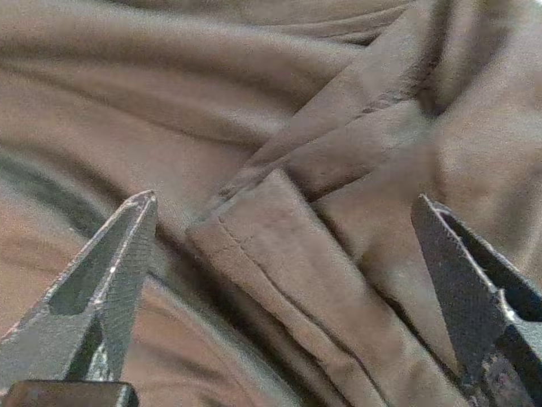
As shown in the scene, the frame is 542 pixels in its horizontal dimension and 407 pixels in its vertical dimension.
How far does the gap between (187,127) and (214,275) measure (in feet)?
0.202

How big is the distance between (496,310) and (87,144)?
0.150m

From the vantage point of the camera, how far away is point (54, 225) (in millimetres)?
147

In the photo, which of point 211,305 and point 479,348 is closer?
point 479,348

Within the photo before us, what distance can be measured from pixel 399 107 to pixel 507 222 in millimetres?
54

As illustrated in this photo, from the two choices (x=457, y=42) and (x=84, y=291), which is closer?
(x=84, y=291)

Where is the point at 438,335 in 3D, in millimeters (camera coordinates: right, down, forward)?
(65, 52, 144)

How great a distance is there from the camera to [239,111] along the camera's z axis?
0.465 feet

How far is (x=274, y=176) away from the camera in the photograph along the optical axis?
127 millimetres

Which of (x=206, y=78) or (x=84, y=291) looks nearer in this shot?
(x=84, y=291)

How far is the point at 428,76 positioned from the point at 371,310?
0.089m

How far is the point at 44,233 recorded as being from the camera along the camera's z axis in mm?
147

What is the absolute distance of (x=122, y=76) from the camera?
13.9cm

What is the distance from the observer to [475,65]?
0.126 metres

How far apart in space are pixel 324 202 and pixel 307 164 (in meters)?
0.016

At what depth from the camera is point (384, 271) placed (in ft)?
0.481

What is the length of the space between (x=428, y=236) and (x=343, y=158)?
4.2 centimetres

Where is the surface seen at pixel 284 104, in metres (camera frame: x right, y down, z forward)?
(0.005, -0.038, 0.141)

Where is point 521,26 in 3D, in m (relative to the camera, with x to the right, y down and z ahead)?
(0.081, -0.057, 0.120)

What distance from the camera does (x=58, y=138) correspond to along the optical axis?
0.150m

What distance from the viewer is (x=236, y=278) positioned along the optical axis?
13.6 centimetres
